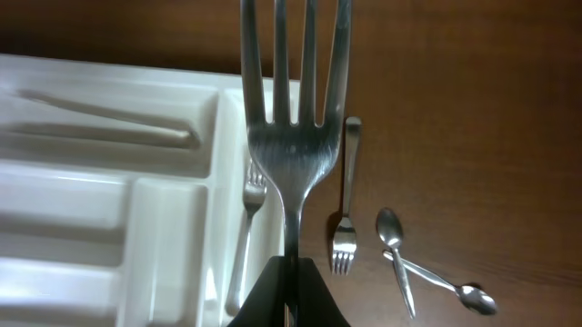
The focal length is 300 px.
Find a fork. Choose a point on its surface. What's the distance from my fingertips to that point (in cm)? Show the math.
Where the fingertips would meet: at (287, 270), depth ≈ 9.5 cm
Fork: at (344, 236), depth ≈ 35.1 cm
Forward = object depth - fingertip depth = 35.1 - 9.5 = 25.6 cm
Right of the fingertips ≈ 6.7 cm
Down from the fingertips ≈ 5.4 cm
Total distance = √(forward² + right² + down²) = √(25.6² + 6.7² + 5.4²) = 27.0 cm
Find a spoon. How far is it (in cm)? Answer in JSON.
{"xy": [477, 301], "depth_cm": 34.8}
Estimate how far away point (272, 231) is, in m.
0.347
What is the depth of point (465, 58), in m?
0.358
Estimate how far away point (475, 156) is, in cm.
35.4
